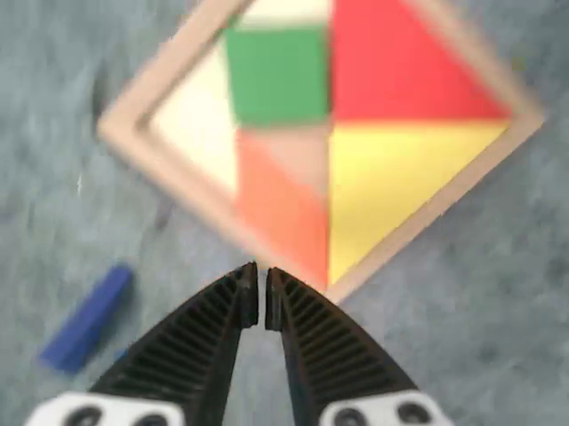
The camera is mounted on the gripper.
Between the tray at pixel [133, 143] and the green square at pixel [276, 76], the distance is 0.06 metres.
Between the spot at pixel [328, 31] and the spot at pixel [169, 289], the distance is 0.12 metres.
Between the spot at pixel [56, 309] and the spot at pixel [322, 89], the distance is 0.15 metres.
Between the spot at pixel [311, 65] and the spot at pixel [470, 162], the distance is 0.07 metres.
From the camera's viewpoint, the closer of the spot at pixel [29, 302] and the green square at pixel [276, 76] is the green square at pixel [276, 76].
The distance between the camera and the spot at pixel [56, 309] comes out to 0.18 metres.
